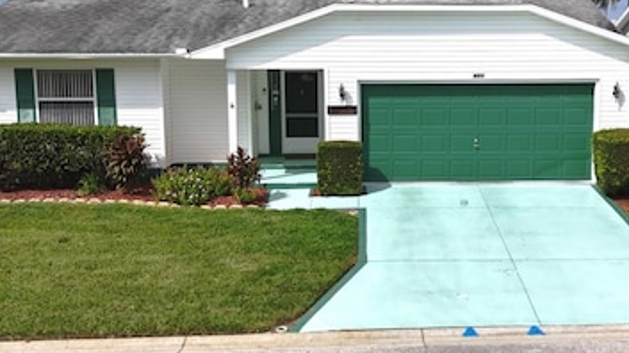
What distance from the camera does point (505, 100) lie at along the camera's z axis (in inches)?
620

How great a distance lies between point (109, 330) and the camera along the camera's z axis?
9222 mm

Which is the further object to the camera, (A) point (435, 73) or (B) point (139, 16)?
(B) point (139, 16)

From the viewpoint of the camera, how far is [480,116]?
1583cm

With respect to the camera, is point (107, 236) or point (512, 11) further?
point (512, 11)

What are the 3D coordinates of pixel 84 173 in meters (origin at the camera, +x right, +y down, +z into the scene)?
(-4.37, -0.05, 15.98)

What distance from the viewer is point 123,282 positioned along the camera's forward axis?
10.7m

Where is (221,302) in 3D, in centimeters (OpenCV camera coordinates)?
(-110, 151, 988)

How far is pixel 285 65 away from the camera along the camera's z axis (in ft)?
52.3

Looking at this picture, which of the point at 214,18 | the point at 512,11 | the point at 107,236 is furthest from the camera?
the point at 214,18

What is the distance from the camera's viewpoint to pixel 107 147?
1555 cm

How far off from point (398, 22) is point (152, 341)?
29.3 ft

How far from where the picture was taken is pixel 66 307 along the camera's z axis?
9.86m

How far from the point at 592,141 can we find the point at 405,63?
3990 mm

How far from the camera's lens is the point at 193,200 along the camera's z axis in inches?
576

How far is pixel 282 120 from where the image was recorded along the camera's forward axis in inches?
744

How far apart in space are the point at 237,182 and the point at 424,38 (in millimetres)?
4598

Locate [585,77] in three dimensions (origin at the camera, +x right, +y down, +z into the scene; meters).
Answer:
(5.31, -1.94, 15.34)

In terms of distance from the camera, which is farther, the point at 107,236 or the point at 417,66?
the point at 417,66

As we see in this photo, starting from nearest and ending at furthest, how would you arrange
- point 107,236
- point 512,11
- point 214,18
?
point 107,236 < point 512,11 < point 214,18

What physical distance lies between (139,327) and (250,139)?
7.71m

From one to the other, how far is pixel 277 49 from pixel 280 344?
27.5 feet

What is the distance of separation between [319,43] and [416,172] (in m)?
3.17
